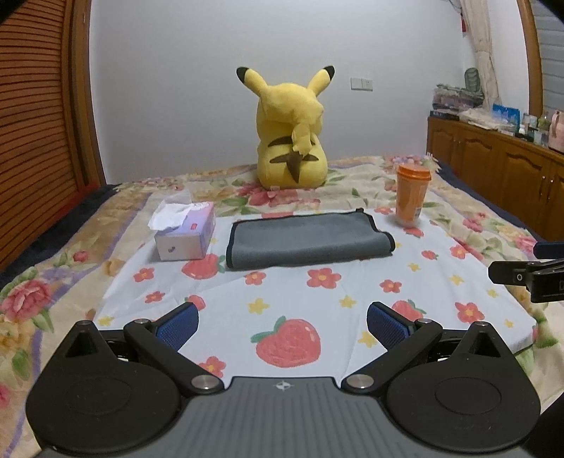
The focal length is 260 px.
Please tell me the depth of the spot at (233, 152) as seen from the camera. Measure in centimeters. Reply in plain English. The distance between the lens and the spot at (233, 152) is 168.4 centimeters.
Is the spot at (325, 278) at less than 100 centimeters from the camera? yes
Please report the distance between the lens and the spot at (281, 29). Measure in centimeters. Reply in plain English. The camera sees the spot at (281, 29) at a depth of 128.8 centimeters.
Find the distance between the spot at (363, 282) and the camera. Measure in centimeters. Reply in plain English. In this image, the depth of the spot at (363, 282) is roughly 38.9 centimeters.
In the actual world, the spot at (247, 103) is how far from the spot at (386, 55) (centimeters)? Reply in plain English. From the spot at (247, 103) to the spot at (386, 55) it is 106.6 centimeters.
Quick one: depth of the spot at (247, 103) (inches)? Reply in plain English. In this image, the depth of the spot at (247, 103) is roughly 60.2 inches.
